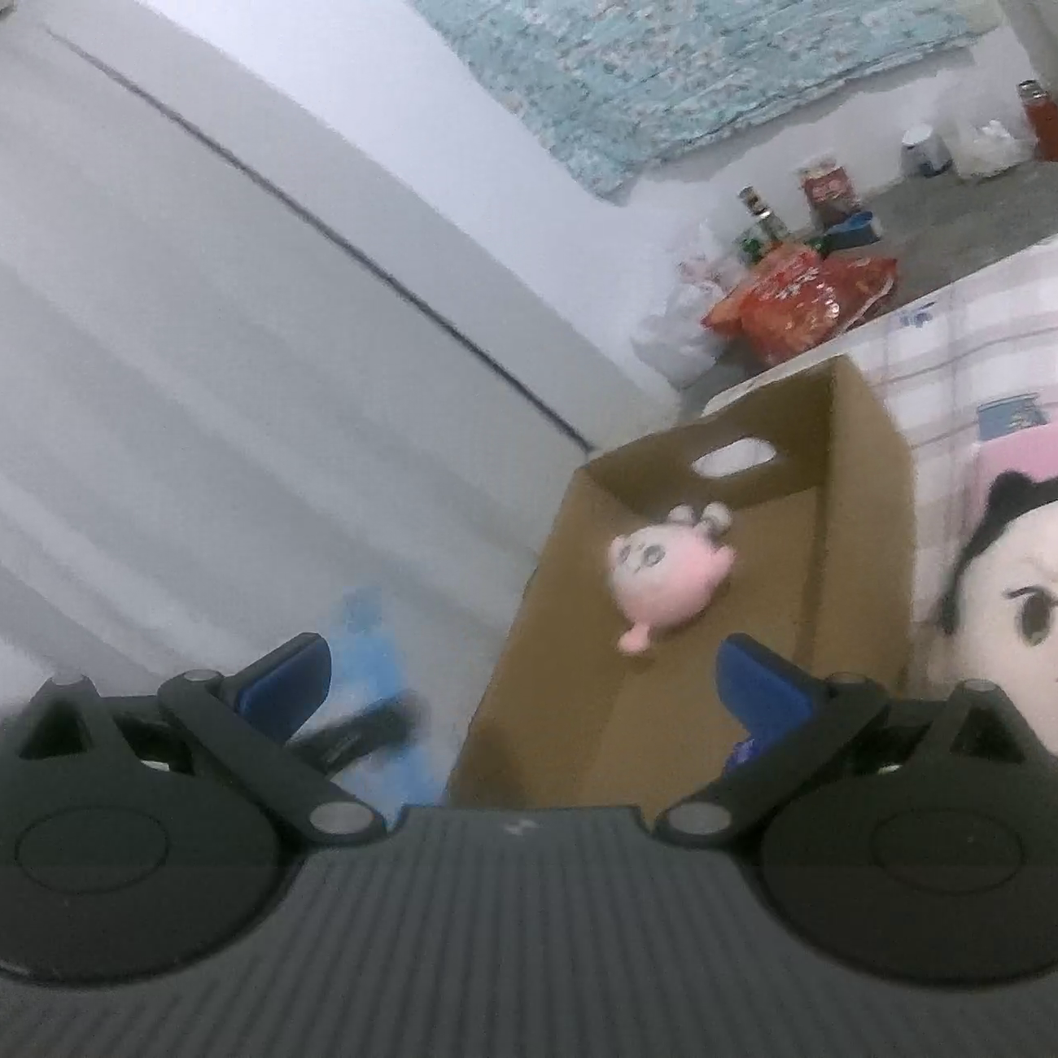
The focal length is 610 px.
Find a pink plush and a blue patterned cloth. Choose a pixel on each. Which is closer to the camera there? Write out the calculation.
Pink plush: pixel (663, 570), depth ≈ 48.2 cm
Blue patterned cloth: pixel (675, 73), depth ≈ 127.9 cm
Depths: 48.2 < 127.9
Answer: pink plush
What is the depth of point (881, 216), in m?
1.255
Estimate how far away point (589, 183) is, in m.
1.634
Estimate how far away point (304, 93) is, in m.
1.128
